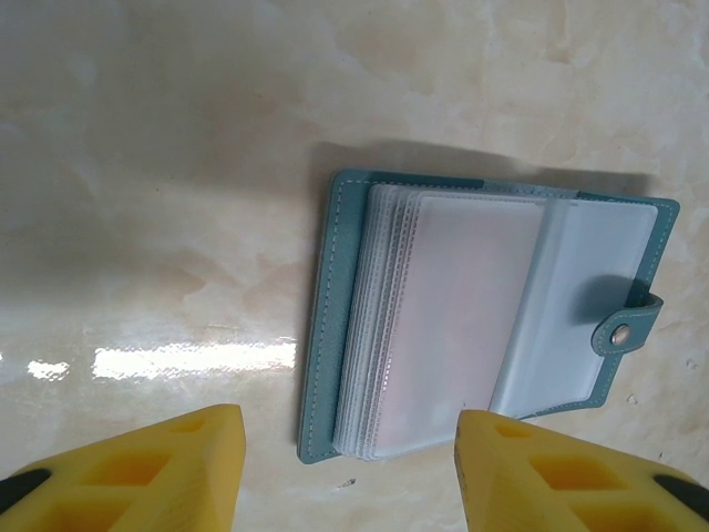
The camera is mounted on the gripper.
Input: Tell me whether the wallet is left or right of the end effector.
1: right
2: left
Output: 1
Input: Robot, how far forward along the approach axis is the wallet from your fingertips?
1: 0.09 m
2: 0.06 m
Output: 2
